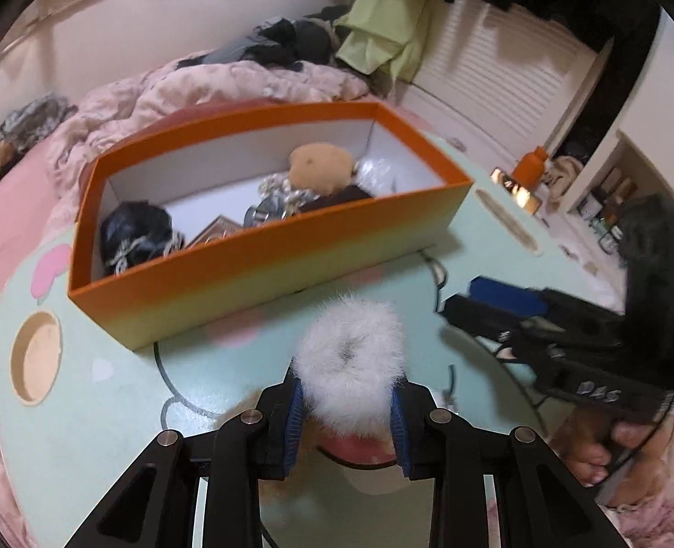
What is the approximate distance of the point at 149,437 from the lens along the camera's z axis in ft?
0.372

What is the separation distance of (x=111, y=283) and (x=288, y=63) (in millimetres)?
1030

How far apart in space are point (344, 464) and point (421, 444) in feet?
0.264

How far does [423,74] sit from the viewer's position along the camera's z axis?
32.06 inches

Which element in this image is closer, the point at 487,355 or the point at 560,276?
the point at 487,355

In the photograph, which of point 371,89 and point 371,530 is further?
point 371,89

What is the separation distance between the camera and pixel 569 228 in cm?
57.5

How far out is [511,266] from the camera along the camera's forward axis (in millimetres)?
227

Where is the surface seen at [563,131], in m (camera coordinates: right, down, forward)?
(0.598, -0.395, 0.505)

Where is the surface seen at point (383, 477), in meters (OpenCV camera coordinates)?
(0.024, 0.108, 0.121)

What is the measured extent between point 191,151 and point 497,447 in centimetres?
23.9

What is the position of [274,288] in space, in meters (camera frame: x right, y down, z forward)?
(-0.036, 0.008, 0.161)

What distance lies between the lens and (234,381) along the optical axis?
0.142 m

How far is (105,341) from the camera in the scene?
0.453 ft

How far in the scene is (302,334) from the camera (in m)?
0.164

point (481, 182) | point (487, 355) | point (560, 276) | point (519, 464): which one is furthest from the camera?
point (481, 182)

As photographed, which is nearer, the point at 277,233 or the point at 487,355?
the point at 277,233

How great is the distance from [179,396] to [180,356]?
0.95 inches

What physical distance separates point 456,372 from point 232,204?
207 millimetres

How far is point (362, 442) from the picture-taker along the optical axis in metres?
0.132

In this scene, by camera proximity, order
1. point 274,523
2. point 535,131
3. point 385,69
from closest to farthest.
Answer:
point 274,523 < point 535,131 < point 385,69

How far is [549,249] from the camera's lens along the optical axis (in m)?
0.257

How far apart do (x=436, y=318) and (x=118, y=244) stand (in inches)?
8.29
